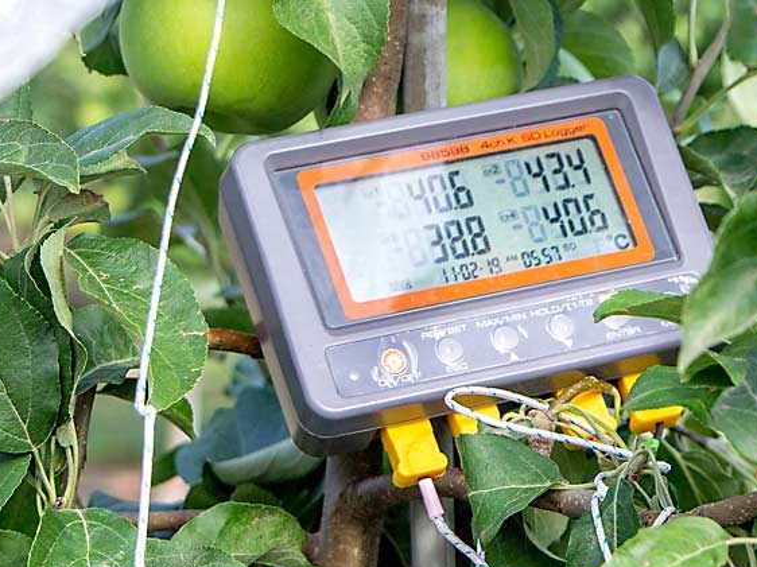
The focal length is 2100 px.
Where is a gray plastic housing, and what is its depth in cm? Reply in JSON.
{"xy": [455, 327], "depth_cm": 62.3}
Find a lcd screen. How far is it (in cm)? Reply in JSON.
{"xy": [473, 216], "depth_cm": 63.6}
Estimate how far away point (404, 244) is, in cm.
63.0
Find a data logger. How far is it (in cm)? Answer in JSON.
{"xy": [459, 251], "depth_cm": 63.3}
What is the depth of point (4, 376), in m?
0.605
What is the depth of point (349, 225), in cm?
62.5
